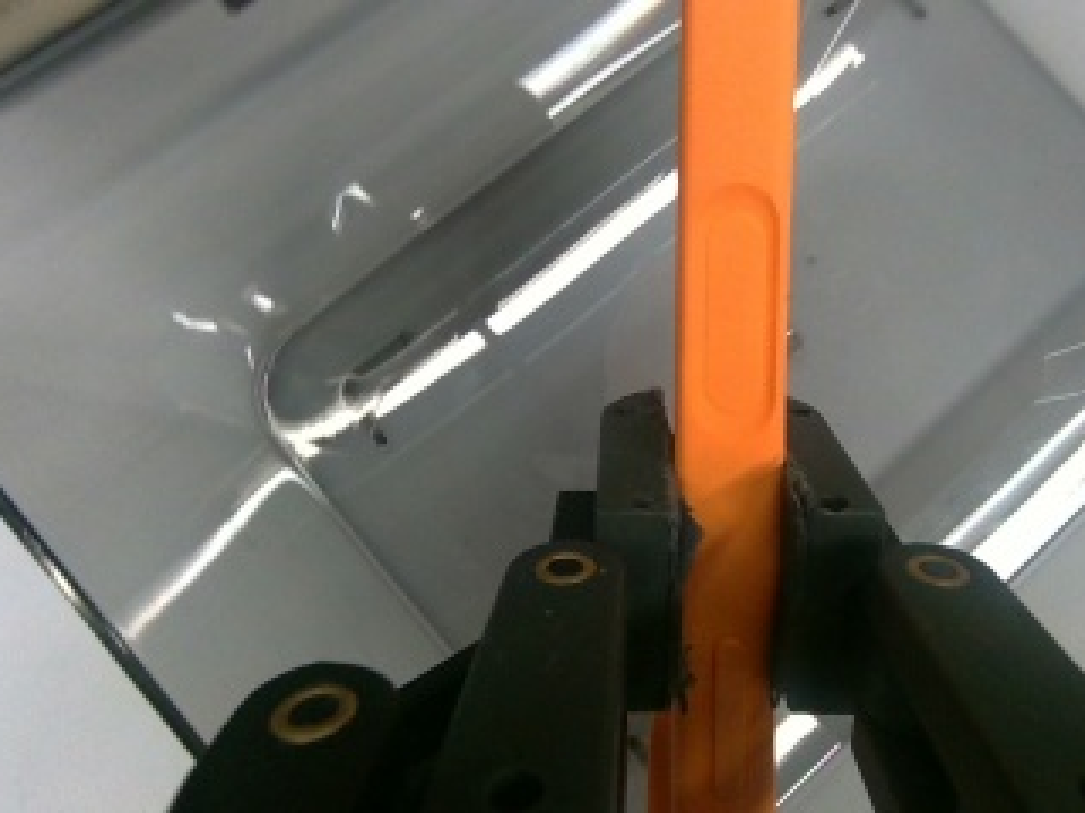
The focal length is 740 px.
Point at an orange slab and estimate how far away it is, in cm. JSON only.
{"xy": [737, 286], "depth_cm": 8.4}
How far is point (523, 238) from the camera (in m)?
0.19
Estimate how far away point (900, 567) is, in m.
0.07
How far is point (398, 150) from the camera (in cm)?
19.0
